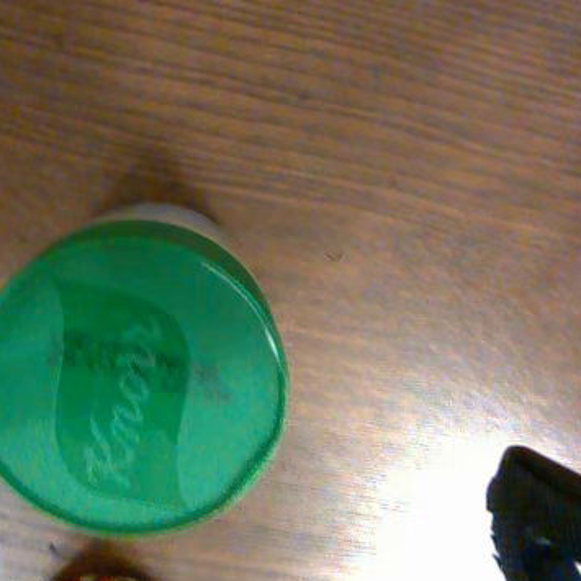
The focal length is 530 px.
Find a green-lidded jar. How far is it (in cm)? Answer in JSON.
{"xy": [126, 377], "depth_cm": 10.5}
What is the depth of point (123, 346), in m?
0.10
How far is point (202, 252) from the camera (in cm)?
10.3
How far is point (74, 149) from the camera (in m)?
0.17
